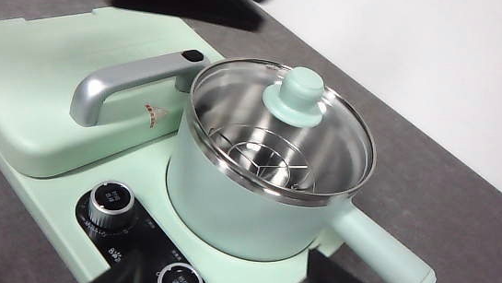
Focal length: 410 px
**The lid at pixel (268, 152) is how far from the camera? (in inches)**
15.2 inches

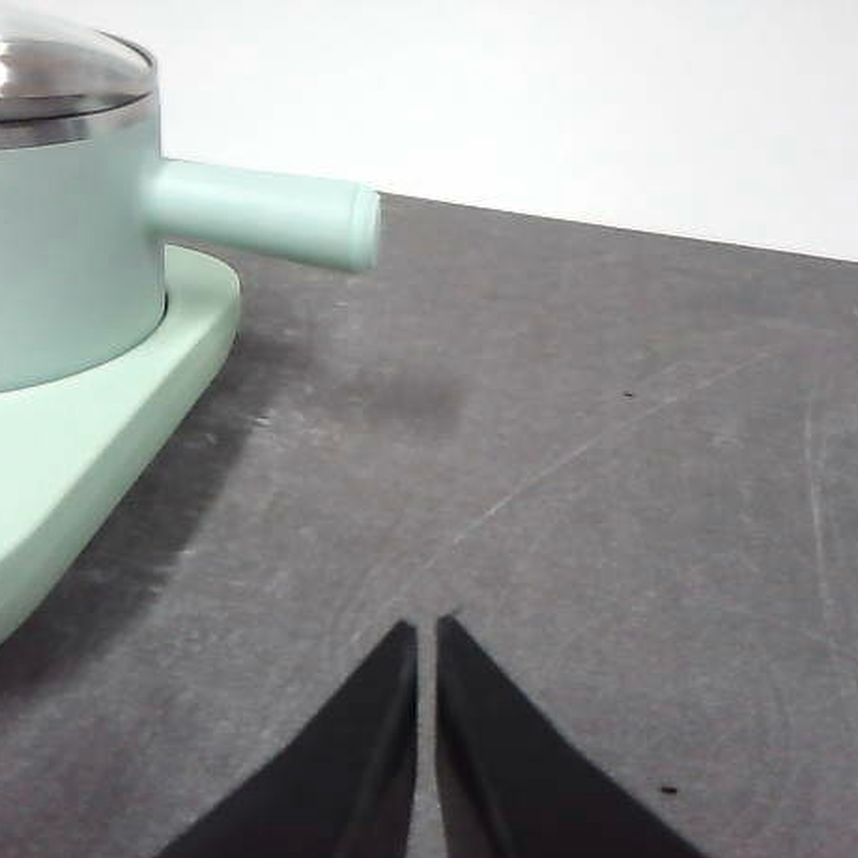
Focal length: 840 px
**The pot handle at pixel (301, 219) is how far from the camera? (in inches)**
11.5 inches

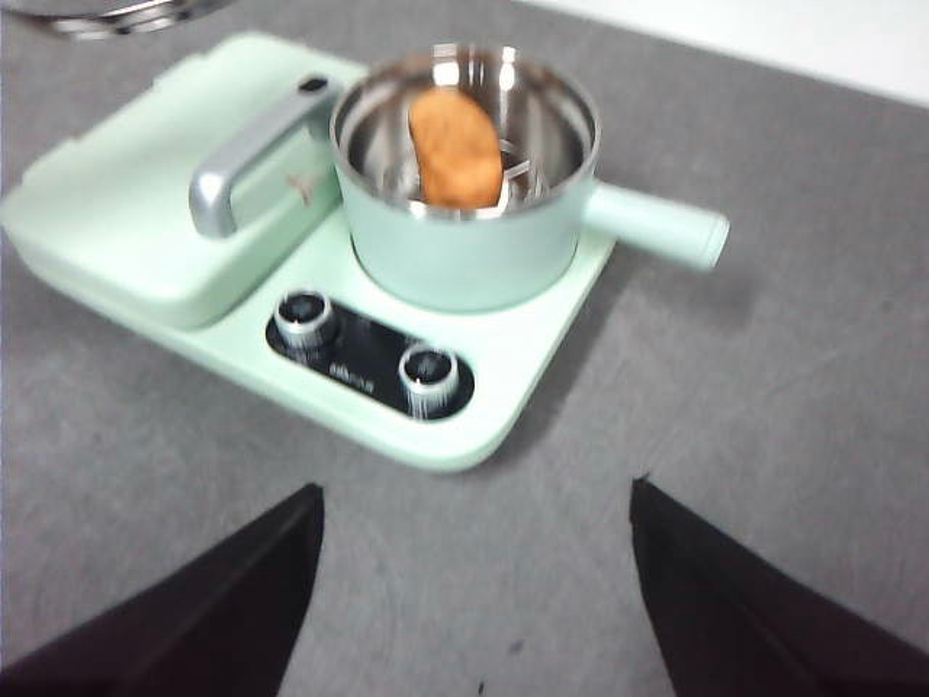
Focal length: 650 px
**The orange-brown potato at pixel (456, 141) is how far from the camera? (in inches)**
14.8 inches

